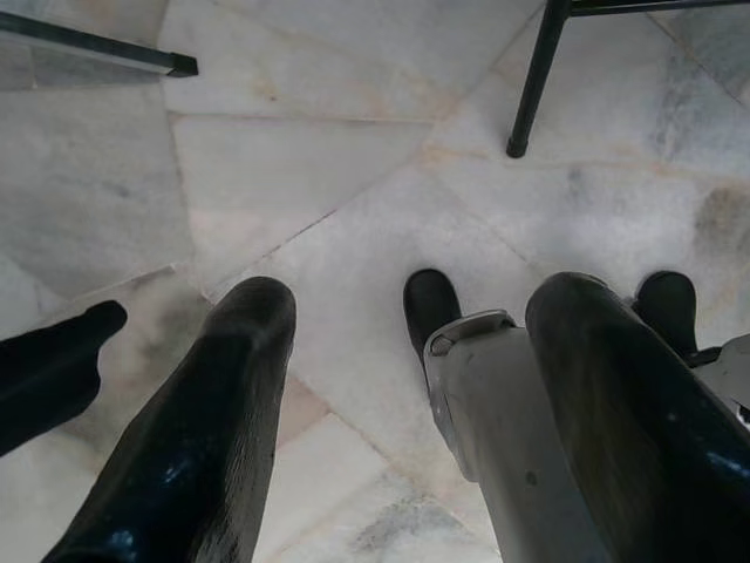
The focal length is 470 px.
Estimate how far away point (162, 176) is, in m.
0.597
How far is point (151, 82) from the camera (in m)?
0.581
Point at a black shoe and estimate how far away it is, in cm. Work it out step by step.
Pixel: (430, 302)
Edge pixels: (406, 322), (460, 309)
Span in pixels = √((460 − 406)² + (322 − 309)²) = 56 px
Actual span ≈ 6.8 cm
Depth = focal length × actual span ÷ span in pixels = 470 × 6.8 ÷ 56 = 57.1 cm
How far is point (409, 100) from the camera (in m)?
0.576
